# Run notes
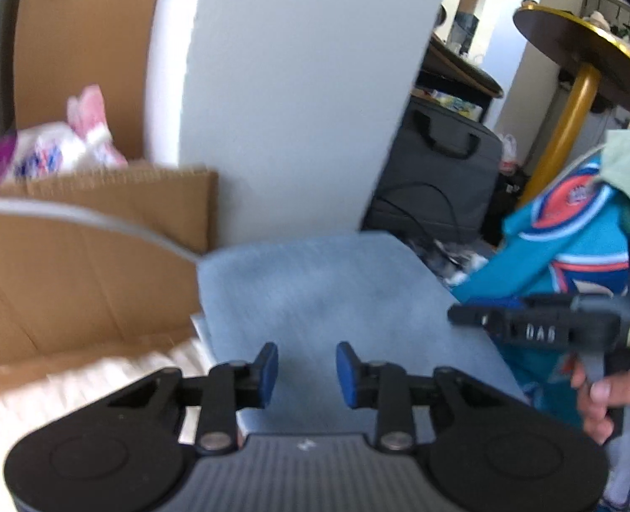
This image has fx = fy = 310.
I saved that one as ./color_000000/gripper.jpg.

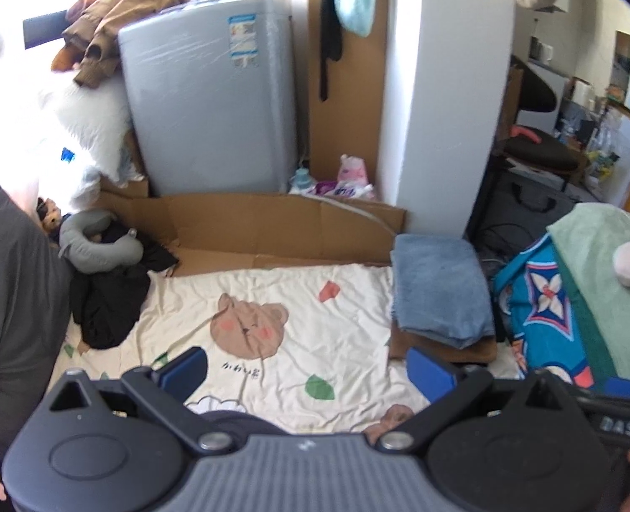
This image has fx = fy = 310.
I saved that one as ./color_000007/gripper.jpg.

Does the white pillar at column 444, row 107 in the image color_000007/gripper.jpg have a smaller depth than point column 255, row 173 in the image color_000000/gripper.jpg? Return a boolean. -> False
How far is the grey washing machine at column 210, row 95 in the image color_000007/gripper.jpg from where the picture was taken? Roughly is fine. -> 70 centimeters.
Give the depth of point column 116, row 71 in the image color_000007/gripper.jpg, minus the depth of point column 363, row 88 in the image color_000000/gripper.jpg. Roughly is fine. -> 36 centimeters.
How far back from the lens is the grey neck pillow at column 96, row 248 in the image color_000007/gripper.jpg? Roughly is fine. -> 73 centimeters.
